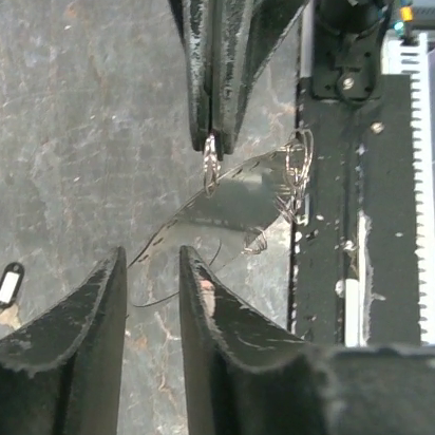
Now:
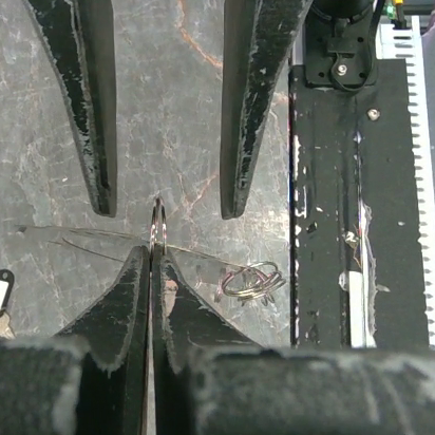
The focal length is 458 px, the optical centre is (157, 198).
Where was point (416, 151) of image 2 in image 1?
[417, 165]
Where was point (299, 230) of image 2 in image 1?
[299, 237]
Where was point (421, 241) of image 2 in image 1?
[418, 252]
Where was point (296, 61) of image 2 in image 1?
[303, 74]
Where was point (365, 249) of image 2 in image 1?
[363, 258]
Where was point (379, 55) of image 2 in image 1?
[385, 70]
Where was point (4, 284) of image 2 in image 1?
[15, 276]
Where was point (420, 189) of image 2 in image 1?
[419, 202]
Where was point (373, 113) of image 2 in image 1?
[376, 127]
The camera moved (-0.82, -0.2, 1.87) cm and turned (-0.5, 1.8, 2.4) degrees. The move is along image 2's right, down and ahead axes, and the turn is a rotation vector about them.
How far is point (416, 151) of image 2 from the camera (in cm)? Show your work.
In image 1: (417, 165)
Lens distortion: small
Corrected for the turn = (417, 165) rotated by (0.5, -1.8, -2.4) degrees = (397, 151)
Shift in x = 397 - 416 = -19 px
Pixels from centre = 397 - 157 = 240 px
Depth = (focal length · move right - pixels from centre · move ahead) / shift = (458 · (-0.82) - 240 · 1.87) / (-19) = (-375.56 - 448.8) / (-19) = -824.36 / (-19) = 43.4 cm
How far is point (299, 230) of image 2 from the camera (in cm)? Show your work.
In image 1: (299, 237)
Lens distortion: small
Corrected for the turn = (299, 237) rotated by (0.5, -1.8, -2.4) degrees = (285, 227)
Shift in x = 285 - 299 = -14 px
Pixels from centre = 285 - 157 = 128 px
Depth = (focal length · move right - pixels from centre · move ahead) / shift = (458 · (-0.82) - 128 · 1.87) / (-14) = (-375.56 - 239.36) / (-14) = -614.92 / (-14) = 43.9 cm
